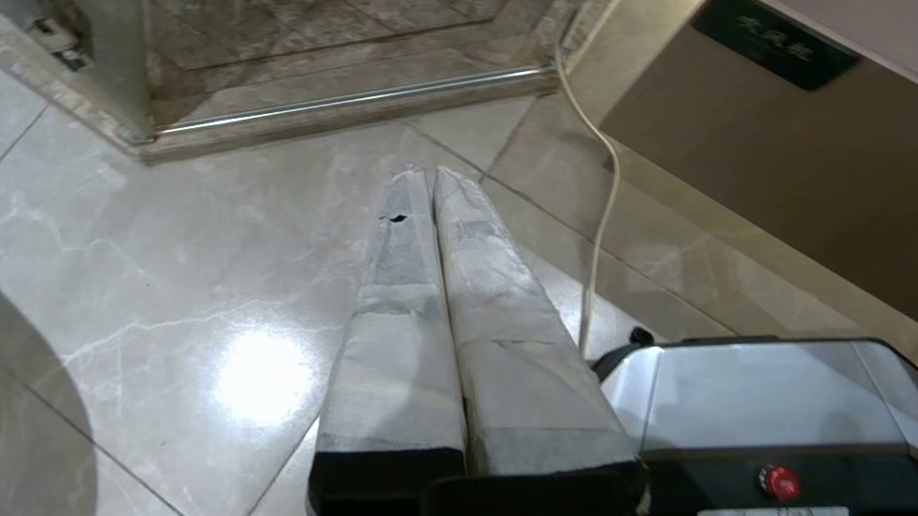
Judging by eye, the red button at pixel column 781, row 482 is 52.9 cm from the camera.
The 3D distance between the red button at pixel column 781, row 482 and the small dark label at pixel column 738, row 22 comes to 39.7 cm.
The small dark label at pixel column 738, row 22 appears at a camera distance of 42.1 cm.
